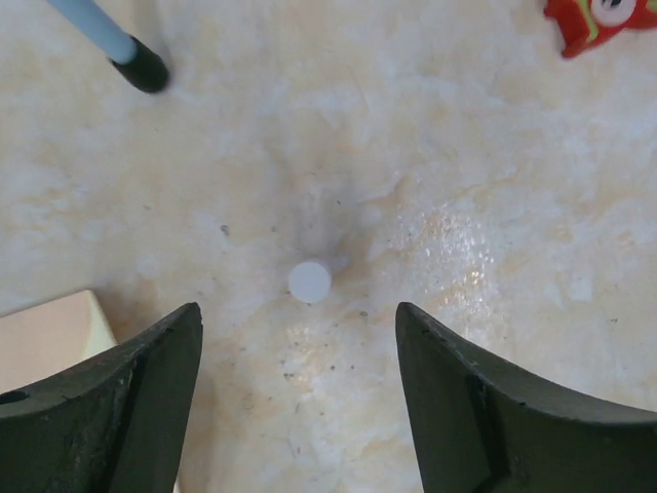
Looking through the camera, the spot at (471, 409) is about 0.08 m away.
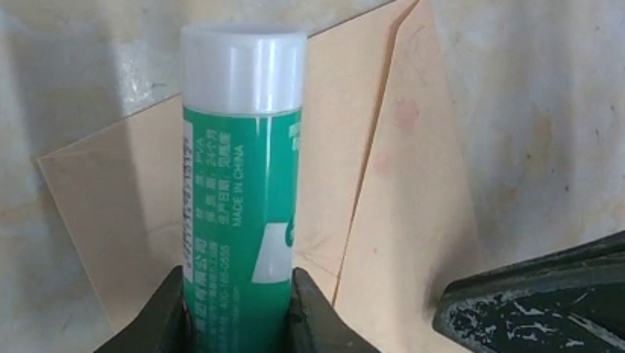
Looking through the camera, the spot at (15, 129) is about 0.13 m away.
